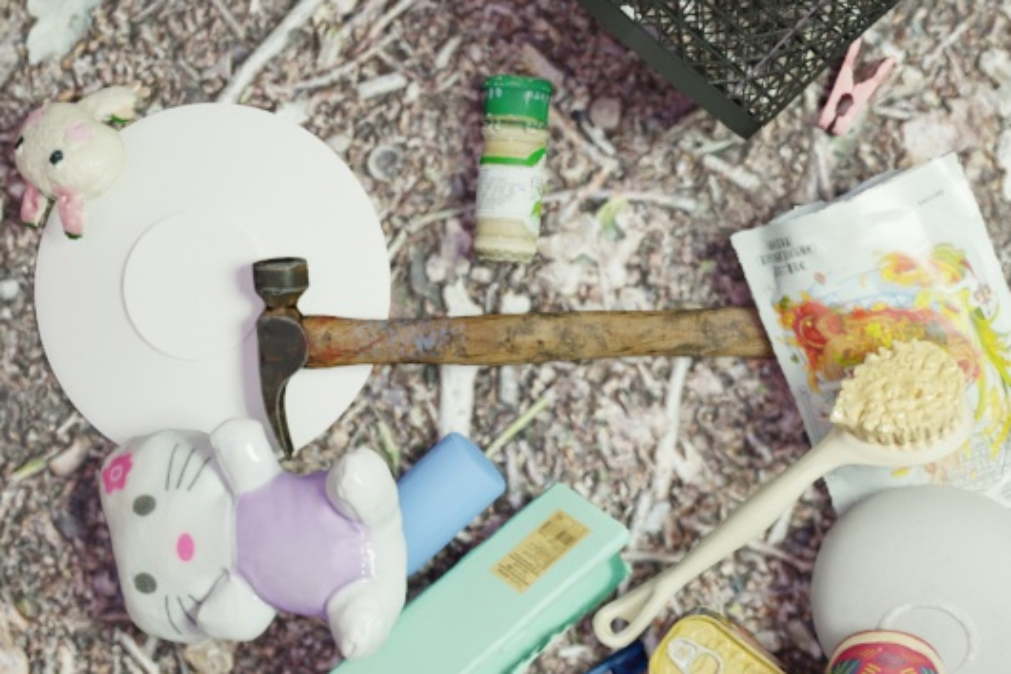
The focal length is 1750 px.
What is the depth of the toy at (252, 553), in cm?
101.6
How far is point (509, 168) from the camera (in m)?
1.02
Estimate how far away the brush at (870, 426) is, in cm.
97.3
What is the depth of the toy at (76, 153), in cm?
106.9
